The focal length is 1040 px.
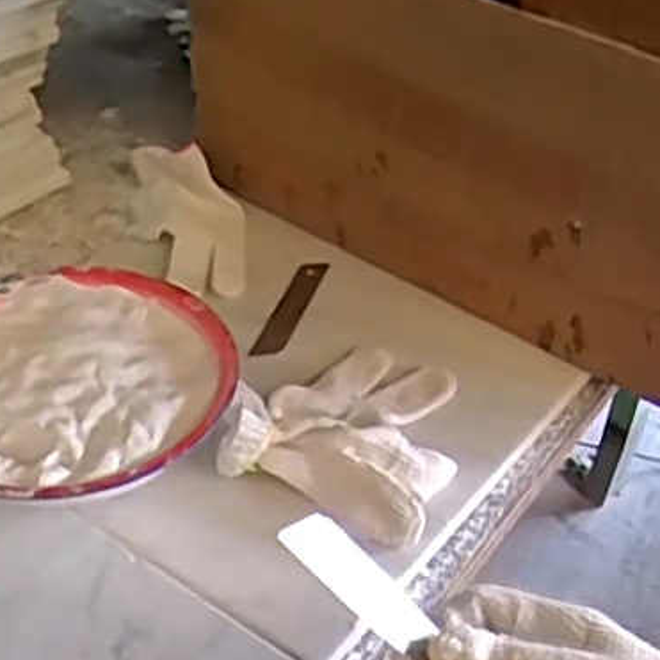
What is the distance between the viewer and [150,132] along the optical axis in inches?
33.48

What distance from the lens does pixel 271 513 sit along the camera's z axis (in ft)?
1.728

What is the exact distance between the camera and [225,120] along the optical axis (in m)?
0.727

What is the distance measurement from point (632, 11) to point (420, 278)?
1.006 feet

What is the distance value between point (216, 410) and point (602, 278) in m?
0.224

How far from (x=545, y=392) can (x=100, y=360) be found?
257 millimetres

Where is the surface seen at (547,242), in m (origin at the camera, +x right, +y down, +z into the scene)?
(0.122, -0.049, 0.581)

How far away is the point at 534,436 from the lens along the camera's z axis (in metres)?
0.590

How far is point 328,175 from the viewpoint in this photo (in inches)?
27.75

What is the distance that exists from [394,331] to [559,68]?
202 millimetres

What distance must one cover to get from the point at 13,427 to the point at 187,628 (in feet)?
0.429

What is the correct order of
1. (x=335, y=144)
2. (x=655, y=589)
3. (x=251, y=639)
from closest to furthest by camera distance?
(x=251, y=639) < (x=335, y=144) < (x=655, y=589)

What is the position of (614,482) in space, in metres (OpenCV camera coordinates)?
(0.423, 0.227, 1.499)

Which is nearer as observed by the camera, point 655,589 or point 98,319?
point 98,319

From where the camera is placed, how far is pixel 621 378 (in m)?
0.609

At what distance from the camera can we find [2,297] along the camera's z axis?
594mm

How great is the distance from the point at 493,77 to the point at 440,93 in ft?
0.159

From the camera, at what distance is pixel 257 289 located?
0.684m

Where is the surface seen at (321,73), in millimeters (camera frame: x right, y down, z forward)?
(-4, -154, 645)

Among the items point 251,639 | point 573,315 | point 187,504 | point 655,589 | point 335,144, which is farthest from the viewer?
point 655,589

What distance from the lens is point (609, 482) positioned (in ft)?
4.866

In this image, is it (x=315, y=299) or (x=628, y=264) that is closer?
(x=628, y=264)

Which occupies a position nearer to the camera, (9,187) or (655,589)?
(9,187)
